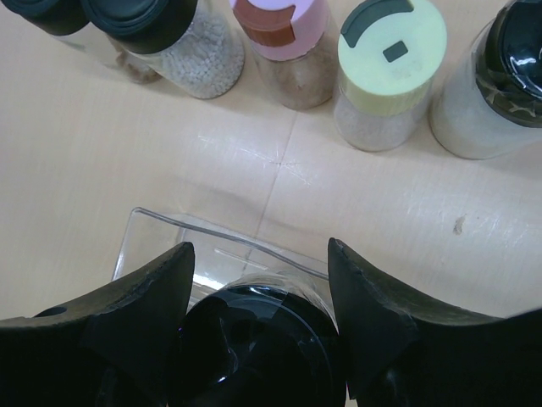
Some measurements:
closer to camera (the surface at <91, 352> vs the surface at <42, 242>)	the surface at <91, 352>
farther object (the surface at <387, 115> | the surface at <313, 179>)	the surface at <313, 179>
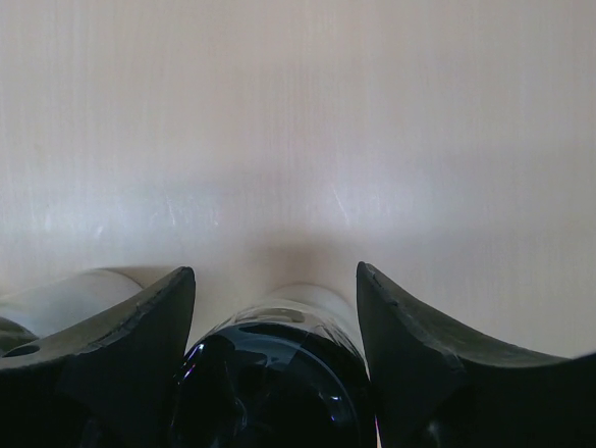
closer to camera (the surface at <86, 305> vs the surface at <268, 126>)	the surface at <86, 305>
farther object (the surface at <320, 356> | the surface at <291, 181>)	the surface at <291, 181>
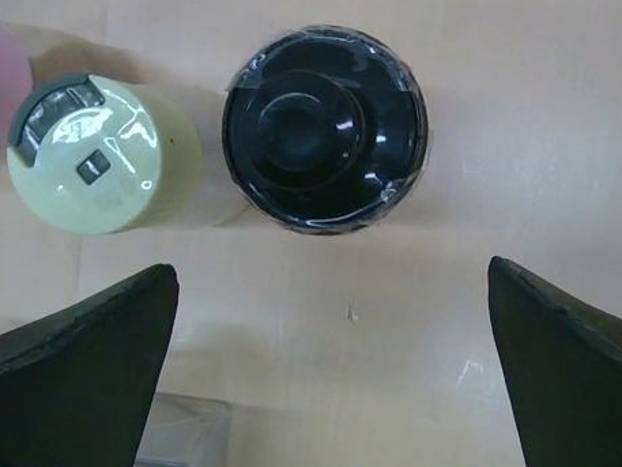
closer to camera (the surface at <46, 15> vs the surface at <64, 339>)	the surface at <64, 339>
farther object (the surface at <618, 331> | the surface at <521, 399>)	the surface at <521, 399>
